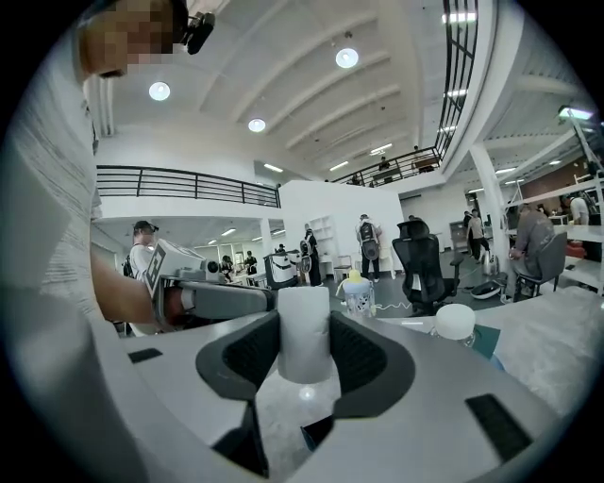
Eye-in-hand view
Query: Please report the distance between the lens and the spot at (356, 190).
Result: Approximately 3.4m.
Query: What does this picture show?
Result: A fisheye view from a gripper holding a white cylindrical object over a work surface, with several people, chairs and a railed upper level in a large white hall behind it.
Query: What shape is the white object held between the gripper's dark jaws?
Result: Roughly cylindrical
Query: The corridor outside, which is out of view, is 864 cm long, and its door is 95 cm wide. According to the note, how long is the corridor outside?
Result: 864 cm
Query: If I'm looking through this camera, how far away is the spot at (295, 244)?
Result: Approximately 4.2m.
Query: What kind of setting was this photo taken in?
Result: A large indoor workspace
